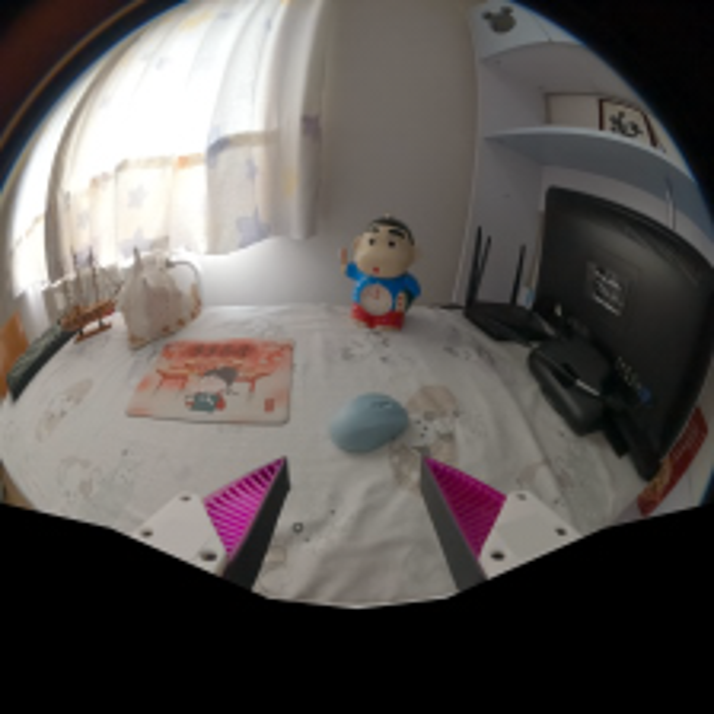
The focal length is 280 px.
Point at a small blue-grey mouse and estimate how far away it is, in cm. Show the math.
Pixel: (364, 422)
Endpoints: (344, 447), (391, 400)
Span in the image = sqrt((391 - 344)^2 + (447 - 400)^2) = 66 px
True span ≈ 7.9 cm
Depth = focal length * true span / span in the image = 280 * 7.9 / 66 = 33.5 cm
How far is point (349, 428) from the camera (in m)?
0.312
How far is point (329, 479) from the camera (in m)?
0.275
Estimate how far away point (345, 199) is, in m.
0.713
